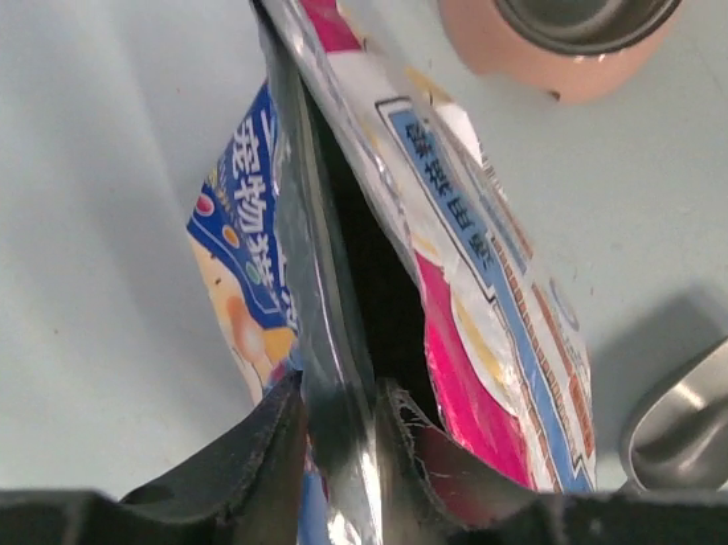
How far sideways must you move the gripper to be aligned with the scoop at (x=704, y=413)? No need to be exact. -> Maybe 0.28m to the right.
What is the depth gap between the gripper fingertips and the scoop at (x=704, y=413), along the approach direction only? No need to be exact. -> Estimated 0.13m.
